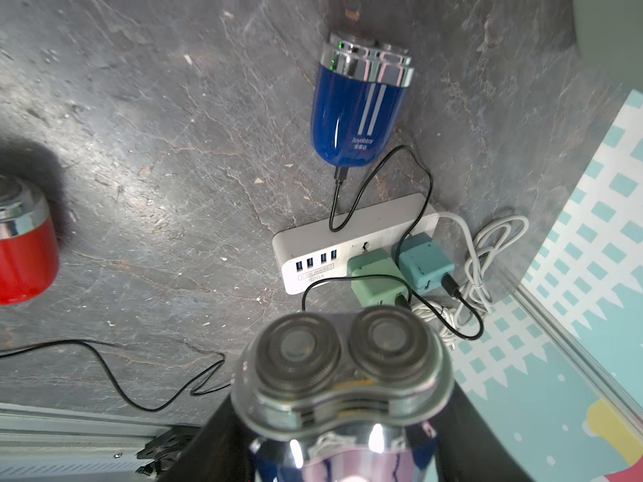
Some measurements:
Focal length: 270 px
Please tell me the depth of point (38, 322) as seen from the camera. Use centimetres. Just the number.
21
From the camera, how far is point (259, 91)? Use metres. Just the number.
0.16
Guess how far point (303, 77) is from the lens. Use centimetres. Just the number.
16
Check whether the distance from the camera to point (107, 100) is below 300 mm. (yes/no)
yes
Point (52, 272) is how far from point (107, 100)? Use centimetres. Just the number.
10
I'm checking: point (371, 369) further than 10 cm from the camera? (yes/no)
no
